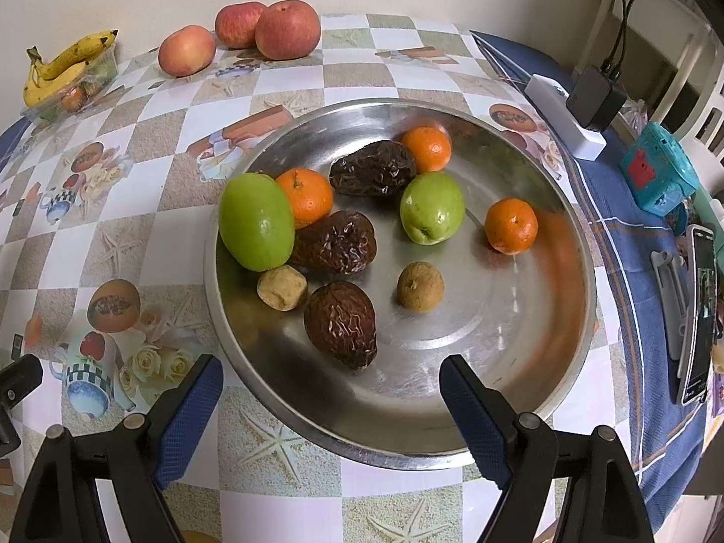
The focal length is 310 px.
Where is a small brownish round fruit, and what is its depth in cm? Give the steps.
Position in the image: (420, 285)
Edges: (414, 311), (427, 262)
Size in pixels = √((427 − 414)² + (311 − 262)²) = 51 px
True size ≈ 2.6 cm
Depth = focal length × true size / size in pixels = 310 × 2.6 / 51 = 15.8 cm
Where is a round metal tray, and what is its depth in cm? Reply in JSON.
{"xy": [520, 316], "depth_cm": 16.4}
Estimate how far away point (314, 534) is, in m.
0.120
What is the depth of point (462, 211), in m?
0.163
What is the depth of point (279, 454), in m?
0.140
